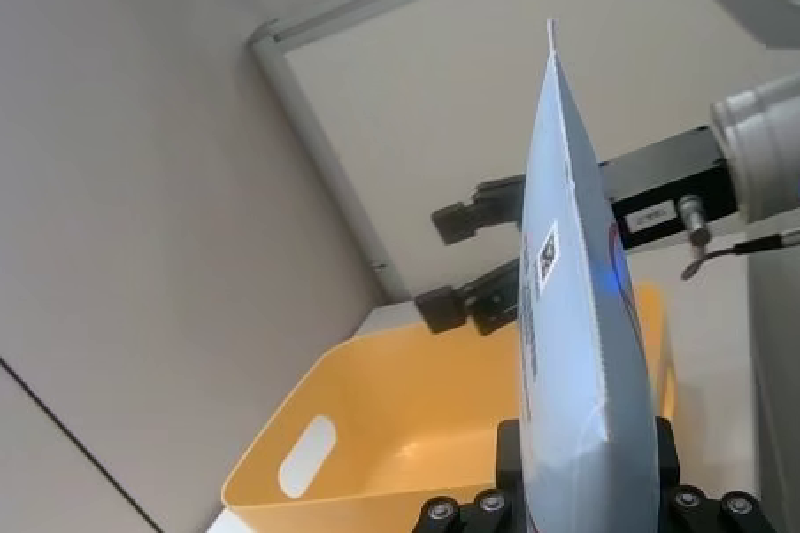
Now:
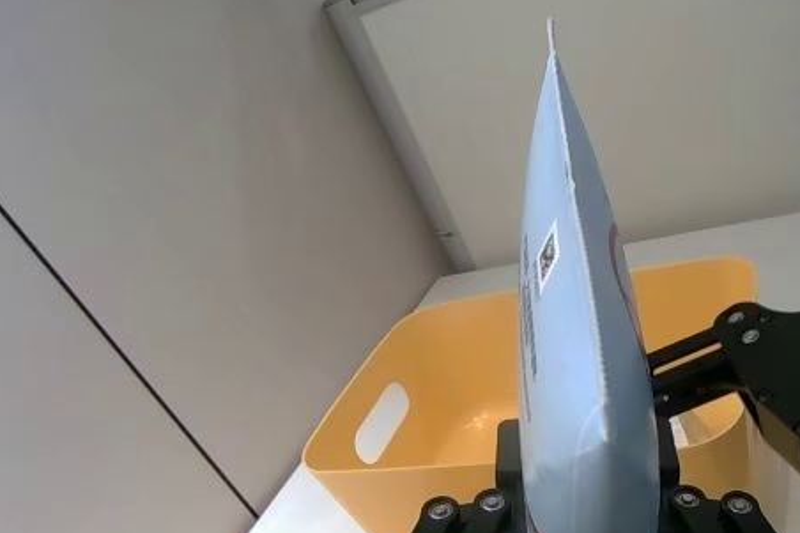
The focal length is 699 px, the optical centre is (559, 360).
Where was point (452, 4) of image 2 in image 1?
[376, 41]
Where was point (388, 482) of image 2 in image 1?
[314, 515]
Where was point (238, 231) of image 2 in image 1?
[160, 267]
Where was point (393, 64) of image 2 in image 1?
[320, 99]
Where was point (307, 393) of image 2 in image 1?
[236, 430]
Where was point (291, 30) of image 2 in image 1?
[213, 68]
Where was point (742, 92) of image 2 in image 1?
[660, 124]
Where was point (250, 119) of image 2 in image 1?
[171, 156]
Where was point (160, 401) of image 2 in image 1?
[77, 443]
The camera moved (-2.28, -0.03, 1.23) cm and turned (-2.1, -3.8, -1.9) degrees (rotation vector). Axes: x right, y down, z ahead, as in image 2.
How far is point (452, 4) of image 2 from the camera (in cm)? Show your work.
In image 1: (376, 41)
Lens distortion: small
Corrected for the turn = (376, 41) rotated by (2.1, 3.8, 1.9) degrees = (433, 9)
Shift in x = 433 - 452 = -19 px
Pixels from centre = 433 - 559 = -126 px
Depth = (focal length * move right - pixels from centre * move ahead) / shift = (699 * (-2.28) - (-126) * 1.23) / (-19) = (-1593.72 - (-154.98)) / (-19) = -1438.74 / (-19) = 75.7 cm
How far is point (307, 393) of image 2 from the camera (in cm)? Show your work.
In image 1: (236, 430)
Lens distortion: small
Corrected for the turn = (236, 430) rotated by (2.1, 3.8, 1.9) degrees = (290, 393)
Shift in x = 290 - 307 = -17 px
Pixels from centre = 290 - 559 = -269 px
Depth = (focal length * move right - pixels from centre * move ahead) / shift = (699 * (-2.28) - (-269) * 1.23) / (-17) = (-1593.72 - (-330.87)) / (-17) = -1262.85 / (-17) = 74.3 cm
